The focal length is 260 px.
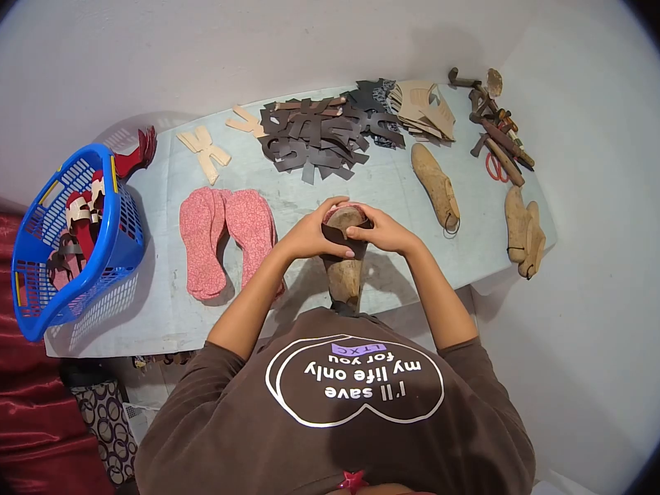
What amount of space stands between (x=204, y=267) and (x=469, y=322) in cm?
52.5

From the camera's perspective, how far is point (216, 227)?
1.774 ft

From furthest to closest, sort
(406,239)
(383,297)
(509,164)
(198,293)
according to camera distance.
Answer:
1. (509,164)
2. (383,297)
3. (198,293)
4. (406,239)

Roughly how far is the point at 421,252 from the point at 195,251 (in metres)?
0.466

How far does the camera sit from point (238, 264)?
58.0 centimetres

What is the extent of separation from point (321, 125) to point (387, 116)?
0.194m

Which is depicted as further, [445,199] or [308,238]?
[445,199]

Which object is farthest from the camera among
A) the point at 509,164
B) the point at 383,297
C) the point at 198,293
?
the point at 509,164

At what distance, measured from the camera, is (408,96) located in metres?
0.646

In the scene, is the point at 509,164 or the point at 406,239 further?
the point at 509,164

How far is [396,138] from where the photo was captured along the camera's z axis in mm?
655

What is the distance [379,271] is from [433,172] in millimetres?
289

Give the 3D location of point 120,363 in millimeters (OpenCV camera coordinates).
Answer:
(-1237, 690, 1004)

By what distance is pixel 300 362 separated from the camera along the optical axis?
0.688 feet

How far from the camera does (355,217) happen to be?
406mm

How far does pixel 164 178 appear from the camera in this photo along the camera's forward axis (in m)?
0.613

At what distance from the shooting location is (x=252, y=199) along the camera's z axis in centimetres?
54.7

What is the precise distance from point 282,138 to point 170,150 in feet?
1.202

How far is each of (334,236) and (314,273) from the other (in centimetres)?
18.5

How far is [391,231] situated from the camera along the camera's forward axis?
1.288ft

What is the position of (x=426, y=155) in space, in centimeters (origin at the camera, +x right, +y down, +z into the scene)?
(26.9, -25.2, 63.5)

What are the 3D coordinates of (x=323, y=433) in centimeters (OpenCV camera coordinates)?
(-0.3, 13.8, 15.2)

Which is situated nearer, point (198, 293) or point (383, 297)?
point (198, 293)
